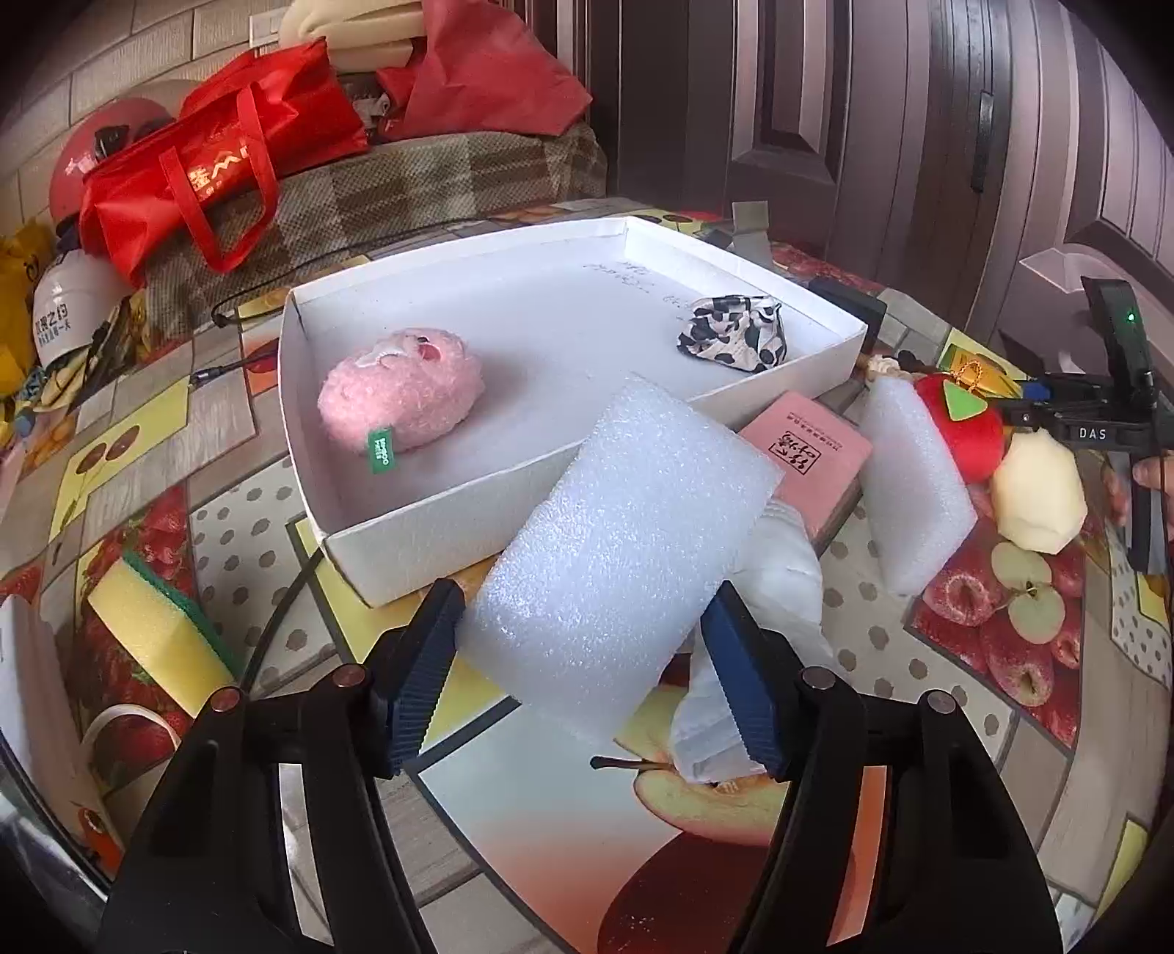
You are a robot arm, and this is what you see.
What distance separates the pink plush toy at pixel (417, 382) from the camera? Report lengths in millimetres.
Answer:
167 millimetres.
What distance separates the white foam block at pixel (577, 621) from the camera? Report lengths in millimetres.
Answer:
106 millimetres.
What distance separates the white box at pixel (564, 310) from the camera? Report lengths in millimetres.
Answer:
293 millimetres.
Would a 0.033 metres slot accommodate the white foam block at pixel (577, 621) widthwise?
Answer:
No.
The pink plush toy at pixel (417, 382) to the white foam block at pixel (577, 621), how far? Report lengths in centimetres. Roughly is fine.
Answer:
11 centimetres.
